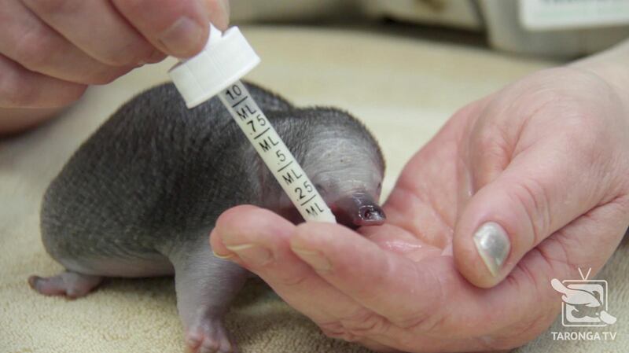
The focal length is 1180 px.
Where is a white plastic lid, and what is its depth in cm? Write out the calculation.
Position in the image: (214, 66)
Edge pixels: (179, 92), (247, 42)
Apparent size = √((247 − 179)² + (92 − 42)²) = 84 px
Physical size ≈ 2.5 cm
Distance = focal length × physical size / apparent size = 1180 × 2.5 / 84 = 35.1 cm
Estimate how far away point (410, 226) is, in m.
0.443
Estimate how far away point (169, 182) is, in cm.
44.4
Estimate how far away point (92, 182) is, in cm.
45.4
